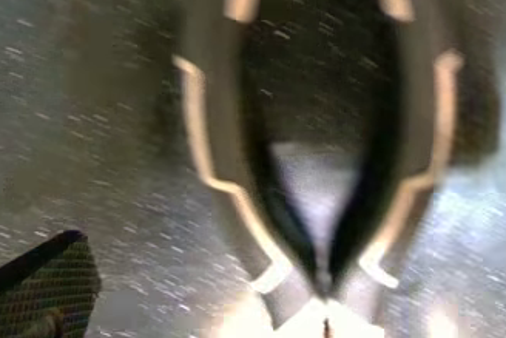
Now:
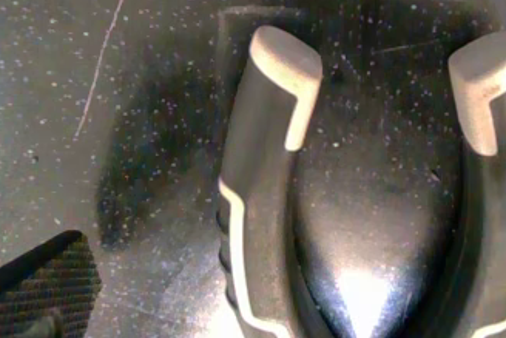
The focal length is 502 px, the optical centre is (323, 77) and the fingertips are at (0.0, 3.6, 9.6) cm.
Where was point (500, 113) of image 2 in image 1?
out of view
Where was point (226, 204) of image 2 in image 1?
[184, 75]
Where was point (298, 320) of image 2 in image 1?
[257, 186]
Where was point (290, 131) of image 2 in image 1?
[229, 0]
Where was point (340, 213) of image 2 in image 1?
[290, 99]
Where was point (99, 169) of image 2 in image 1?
[77, 63]
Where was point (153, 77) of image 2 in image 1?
out of view
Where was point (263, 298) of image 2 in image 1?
[224, 163]
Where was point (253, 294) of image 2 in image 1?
[214, 157]
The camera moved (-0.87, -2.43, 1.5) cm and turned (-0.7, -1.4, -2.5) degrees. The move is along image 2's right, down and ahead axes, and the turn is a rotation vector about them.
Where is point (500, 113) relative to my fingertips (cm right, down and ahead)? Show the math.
Match in image 1: out of view, so can't triangulate
Estimated depth ≈ 7.7 cm
Right of the camera = (x - centre x) * depth / focal length = (500 - 323) * 7.7 / 502 = 2.7 cm
Down from the camera = (y - centre y) * depth / focal length = (113 - 77) * 7.7 / 502 = 0.6 cm
From the fingertips = (right, down, depth) - fingertips = (2.7, 0.6, 7.7) - (0.0, 3.6, 9.6) = (2.7, -3.0, -1.9) cm
Is that point where the fingertips would close? no
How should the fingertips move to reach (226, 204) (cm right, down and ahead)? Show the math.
Match in image 1: (184, 75)
Lens distortion: small
Without the rotation = (184, 75) rotated by (0.7, 1.4, 2.5) degrees = (197, 63)
Parallax in y = 63 - 204 = -141 px
Pixels from centre = 63 - 77 = -14 px
Depth = (focal length * move down - pixels from centre * move ahead) / parallax = (502 * (-2.43) - (-14) * 1.5) / (-141) = (-1219.86 - (-21)) / (-141) = -1198.86 / (-141) = 8.5 cm
Right of the camera = (x - centre x) * depth / focal length = (226 - 323) * 8.5 / 502 = -1.6 cm
Down from the camera = (y - centre y) * depth / focal length = (204 - 77) * 8.5 / 502 = 2.2 cm
From the fingertips = (right, down, depth) - fingertips = (-1.6, 2.2, 8.5) - (0.0, 3.6, 9.6) = (-1.6, -1.4, -1.1) cm
Is that point where the fingertips would close? maybe
